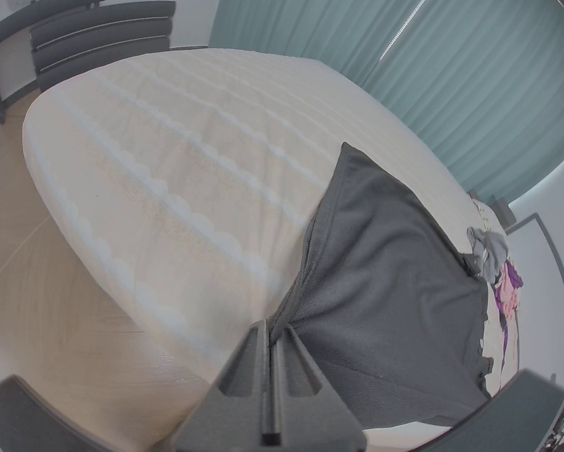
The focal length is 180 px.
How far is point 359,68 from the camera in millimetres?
1117

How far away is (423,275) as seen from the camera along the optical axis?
23.6 cm

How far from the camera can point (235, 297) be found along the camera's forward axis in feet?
0.445

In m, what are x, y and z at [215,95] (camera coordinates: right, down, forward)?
(-0.107, -0.219, 0.259)

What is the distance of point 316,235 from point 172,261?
0.437ft

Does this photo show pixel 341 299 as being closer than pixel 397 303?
Yes

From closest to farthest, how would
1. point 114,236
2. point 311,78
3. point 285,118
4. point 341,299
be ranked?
point 114,236 < point 341,299 < point 285,118 < point 311,78

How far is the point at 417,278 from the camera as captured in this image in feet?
0.744

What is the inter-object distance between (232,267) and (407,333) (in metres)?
0.211

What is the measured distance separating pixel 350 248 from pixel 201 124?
9.41 inches

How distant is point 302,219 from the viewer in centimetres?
20.0

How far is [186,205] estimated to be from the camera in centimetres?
15.4

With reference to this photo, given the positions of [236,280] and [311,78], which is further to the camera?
[311,78]

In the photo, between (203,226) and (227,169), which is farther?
(227,169)

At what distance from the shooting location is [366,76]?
113.6 cm

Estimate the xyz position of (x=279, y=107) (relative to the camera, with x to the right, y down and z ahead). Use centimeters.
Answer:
(-0.2, -22.6, 31.7)

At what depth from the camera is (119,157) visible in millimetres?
144

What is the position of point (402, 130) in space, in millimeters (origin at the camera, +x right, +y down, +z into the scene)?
(611, -480, 782)

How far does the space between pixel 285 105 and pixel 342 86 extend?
0.647m

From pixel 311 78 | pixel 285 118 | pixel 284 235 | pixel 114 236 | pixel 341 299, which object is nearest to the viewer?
pixel 114 236

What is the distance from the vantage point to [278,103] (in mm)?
323

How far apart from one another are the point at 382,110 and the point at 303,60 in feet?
1.636

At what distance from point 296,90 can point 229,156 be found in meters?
0.351
